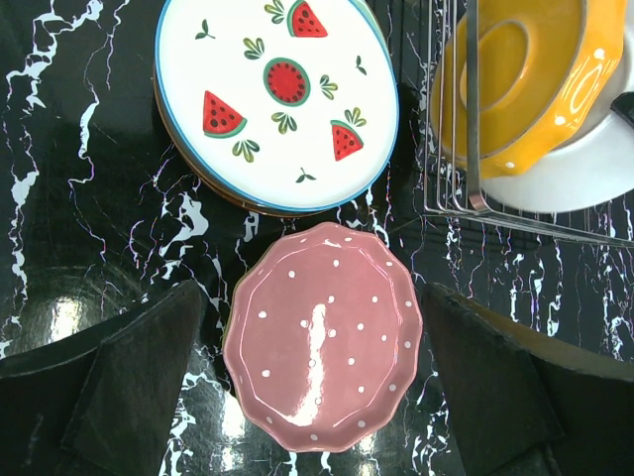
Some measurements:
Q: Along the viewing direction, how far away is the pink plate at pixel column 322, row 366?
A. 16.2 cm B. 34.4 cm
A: B.
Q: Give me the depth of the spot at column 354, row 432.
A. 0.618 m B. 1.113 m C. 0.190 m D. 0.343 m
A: D.
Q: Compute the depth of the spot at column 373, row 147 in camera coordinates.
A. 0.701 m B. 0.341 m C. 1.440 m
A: B.
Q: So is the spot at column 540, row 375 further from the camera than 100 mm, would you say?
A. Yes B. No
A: B.
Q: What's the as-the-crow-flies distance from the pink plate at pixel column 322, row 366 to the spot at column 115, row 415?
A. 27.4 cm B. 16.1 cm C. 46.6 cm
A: A.
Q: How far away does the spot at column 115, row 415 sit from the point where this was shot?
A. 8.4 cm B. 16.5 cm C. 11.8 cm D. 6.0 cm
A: A.
